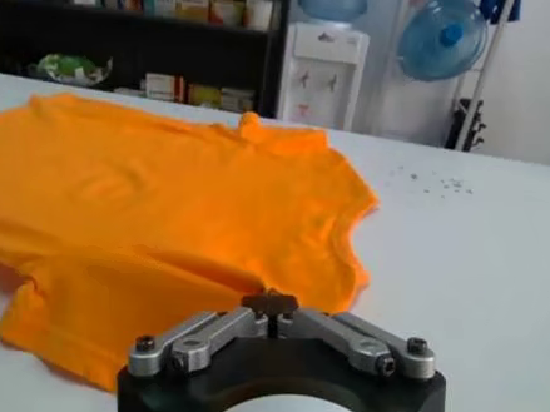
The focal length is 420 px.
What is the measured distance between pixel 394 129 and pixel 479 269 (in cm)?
165.6

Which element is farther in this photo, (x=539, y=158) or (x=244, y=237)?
(x=539, y=158)

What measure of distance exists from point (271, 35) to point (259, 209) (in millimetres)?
1361

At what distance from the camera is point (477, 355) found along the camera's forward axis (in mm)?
295

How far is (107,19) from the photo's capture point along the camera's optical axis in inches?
74.67

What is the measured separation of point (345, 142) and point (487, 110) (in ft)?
4.864

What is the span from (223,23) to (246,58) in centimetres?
18.7

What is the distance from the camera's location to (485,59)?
1.483 metres

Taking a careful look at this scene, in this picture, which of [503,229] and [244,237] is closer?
[244,237]

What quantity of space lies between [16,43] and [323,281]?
91.42 inches

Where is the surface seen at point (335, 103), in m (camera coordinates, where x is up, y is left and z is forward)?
(0.396, -0.229, 1.617)

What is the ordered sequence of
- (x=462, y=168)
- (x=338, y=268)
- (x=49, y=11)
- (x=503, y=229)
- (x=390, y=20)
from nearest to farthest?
(x=338, y=268)
(x=503, y=229)
(x=462, y=168)
(x=390, y=20)
(x=49, y=11)

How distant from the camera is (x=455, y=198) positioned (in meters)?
0.529

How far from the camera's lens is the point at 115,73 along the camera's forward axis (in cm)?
200.8

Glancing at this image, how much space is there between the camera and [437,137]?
1.942m

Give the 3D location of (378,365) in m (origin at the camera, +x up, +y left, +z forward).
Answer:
(-0.056, -0.036, 0.147)

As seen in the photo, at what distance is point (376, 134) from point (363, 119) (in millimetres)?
95

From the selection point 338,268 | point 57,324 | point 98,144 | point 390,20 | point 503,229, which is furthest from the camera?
point 390,20

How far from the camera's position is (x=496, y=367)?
0.288 meters

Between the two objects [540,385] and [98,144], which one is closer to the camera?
[540,385]

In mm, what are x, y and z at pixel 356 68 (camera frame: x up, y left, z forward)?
(503, -294, 1532)

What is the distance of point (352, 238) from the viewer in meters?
0.412

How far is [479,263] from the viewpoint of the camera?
1.321ft
